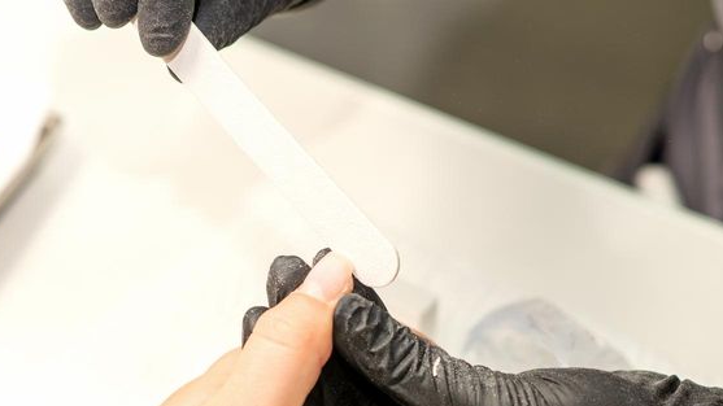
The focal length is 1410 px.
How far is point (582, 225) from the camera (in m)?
0.698
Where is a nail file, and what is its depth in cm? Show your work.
Pixel: (284, 160)
Endpoints: (183, 46), (391, 279)
Size in the image = √((391 − 183)² + (279 − 46)²) = 312 px
Real size ≈ 11.8 cm
Depth = focal length × real size ÷ size in the image = 1410 × 11.8 ÷ 312 = 53.3 cm
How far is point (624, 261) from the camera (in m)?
0.683
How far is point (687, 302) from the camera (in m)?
0.666
